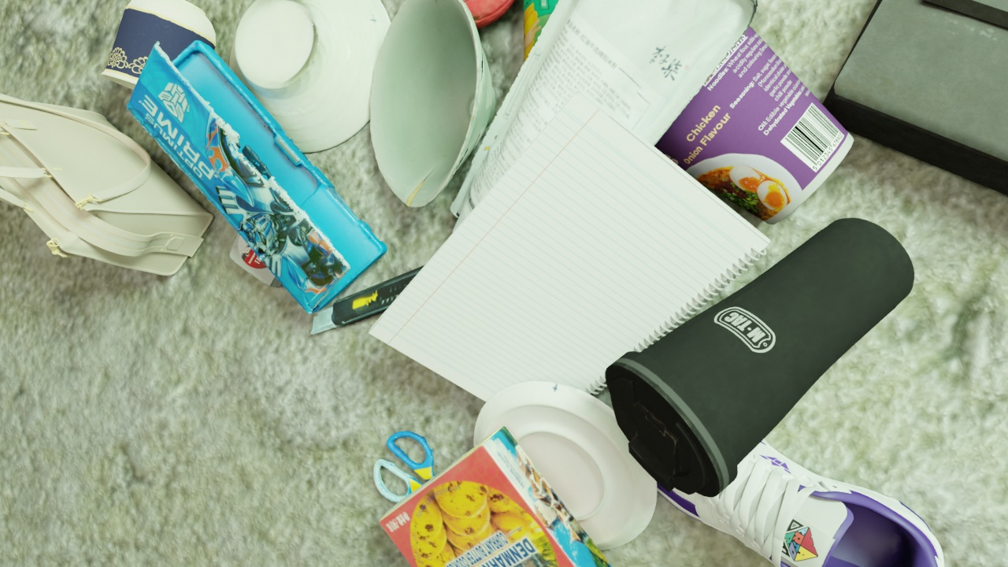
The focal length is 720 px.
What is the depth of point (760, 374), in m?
0.442
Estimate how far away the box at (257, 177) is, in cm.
61.8
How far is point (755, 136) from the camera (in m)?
0.468
